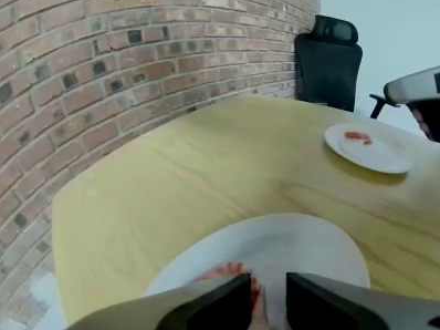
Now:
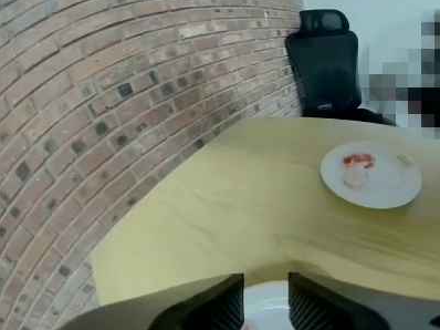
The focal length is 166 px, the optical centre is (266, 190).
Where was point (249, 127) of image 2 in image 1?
[250, 101]
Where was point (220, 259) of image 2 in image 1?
[213, 197]
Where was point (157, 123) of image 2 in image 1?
[156, 78]
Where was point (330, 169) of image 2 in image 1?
[333, 136]
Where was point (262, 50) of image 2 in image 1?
[272, 40]
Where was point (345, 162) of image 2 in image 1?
[346, 135]
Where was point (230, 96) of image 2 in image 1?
[233, 74]
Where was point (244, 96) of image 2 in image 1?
[246, 78]
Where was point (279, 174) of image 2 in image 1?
[281, 136]
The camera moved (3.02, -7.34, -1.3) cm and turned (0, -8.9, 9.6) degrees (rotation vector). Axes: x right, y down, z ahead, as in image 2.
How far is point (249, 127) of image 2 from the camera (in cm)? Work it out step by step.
Match in image 1: (250, 101)
Lens distortion: too large to triangulate
Depth by eye ≈ 47.5 cm
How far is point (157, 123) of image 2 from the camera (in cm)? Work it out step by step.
Match in image 1: (156, 78)
Lens distortion: too large to triangulate
Depth by eye ≈ 48.5 cm
